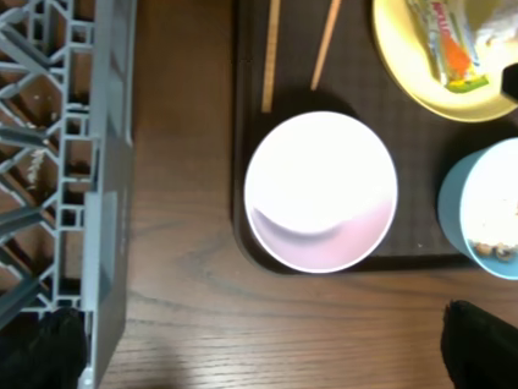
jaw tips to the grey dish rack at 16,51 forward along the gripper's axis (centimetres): 17.4
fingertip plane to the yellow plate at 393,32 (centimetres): 30.2
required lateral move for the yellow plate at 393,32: right
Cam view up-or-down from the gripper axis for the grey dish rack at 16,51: up
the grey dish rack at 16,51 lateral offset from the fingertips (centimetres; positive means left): +14.3
